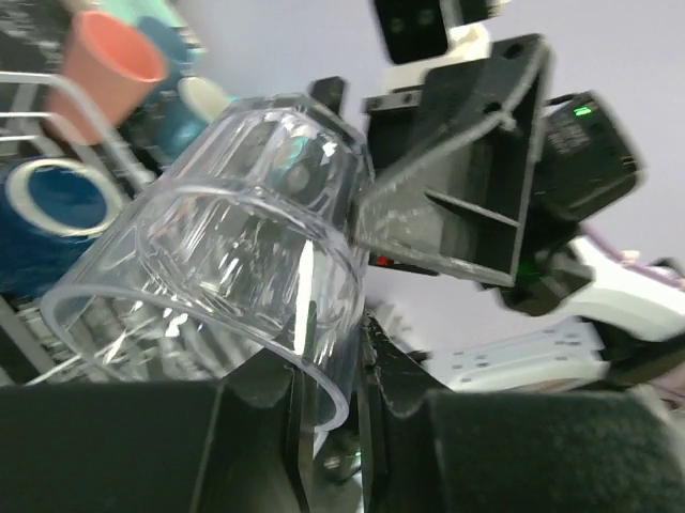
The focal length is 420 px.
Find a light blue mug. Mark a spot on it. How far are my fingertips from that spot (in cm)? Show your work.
Where the fingertips would meet: at (338, 314), depth ≈ 14.9 cm
Light blue mug: at (200, 100), depth ≈ 55.3 cm
Forward = object depth - fingertip depth = 55.3 - 14.9 = 40.4 cm
Right of the fingertips ≈ -18.9 cm
Down from the fingertips ≈ -23.2 cm
Straight-line distance = √(forward² + right² + down²) = √(40.4² + (-18.9)² + (-23.2)²) = 50.3 cm
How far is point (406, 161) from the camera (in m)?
0.146
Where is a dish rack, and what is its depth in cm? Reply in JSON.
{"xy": [56, 363], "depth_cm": 35.3}
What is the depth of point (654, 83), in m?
0.596
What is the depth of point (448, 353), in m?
0.517
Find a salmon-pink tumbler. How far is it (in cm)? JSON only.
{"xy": [108, 47], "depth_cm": 44.8}
